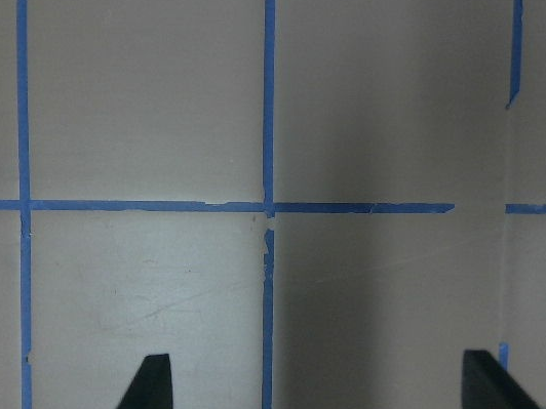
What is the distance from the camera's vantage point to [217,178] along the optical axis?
473 mm

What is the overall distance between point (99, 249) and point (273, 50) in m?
0.263

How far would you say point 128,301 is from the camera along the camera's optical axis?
1.578 ft

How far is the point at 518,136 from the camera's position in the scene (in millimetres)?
472

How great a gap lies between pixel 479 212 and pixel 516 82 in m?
0.135

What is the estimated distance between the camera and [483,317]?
0.485 metres

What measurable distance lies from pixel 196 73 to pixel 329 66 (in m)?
0.132

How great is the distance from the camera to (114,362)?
0.485 meters

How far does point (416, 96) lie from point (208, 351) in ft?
1.079

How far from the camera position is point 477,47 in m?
0.466

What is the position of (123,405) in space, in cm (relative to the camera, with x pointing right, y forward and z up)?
(-3.6, 11.8, -4.9)

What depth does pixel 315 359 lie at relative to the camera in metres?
0.486

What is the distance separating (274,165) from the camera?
0.472 metres

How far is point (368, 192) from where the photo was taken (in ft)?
1.559

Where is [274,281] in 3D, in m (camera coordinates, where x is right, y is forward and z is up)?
(0.002, 0.480, -0.077)

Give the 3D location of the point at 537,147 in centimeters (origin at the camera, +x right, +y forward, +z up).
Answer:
(26.5, 47.3, 5.8)

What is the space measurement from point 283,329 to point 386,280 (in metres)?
0.115

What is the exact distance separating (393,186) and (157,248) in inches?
9.60
